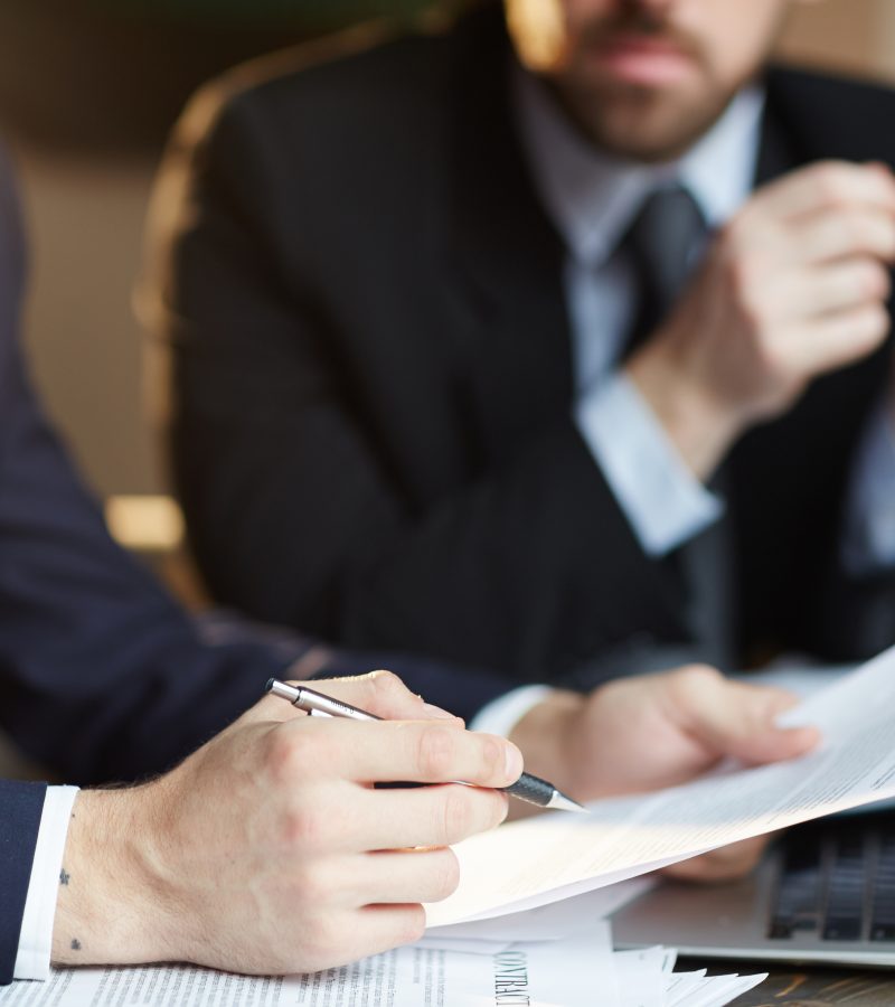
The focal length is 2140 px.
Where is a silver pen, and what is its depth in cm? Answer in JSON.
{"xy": [346, 709], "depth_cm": 87.1}
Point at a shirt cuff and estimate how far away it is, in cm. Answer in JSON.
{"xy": [44, 885], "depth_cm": 88.1}
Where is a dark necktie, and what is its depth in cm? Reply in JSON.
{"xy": [659, 292], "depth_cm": 150.7}
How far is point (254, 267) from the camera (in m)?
1.546
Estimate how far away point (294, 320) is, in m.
1.542
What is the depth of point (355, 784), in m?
0.855
